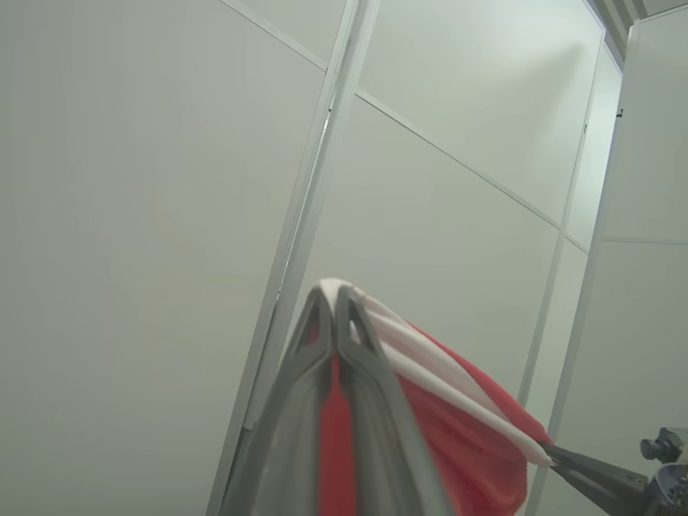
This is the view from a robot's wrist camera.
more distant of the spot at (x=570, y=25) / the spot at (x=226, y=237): the spot at (x=570, y=25)
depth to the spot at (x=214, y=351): 63 cm
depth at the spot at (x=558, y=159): 111 cm
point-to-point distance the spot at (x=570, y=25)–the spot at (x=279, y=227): 112 cm
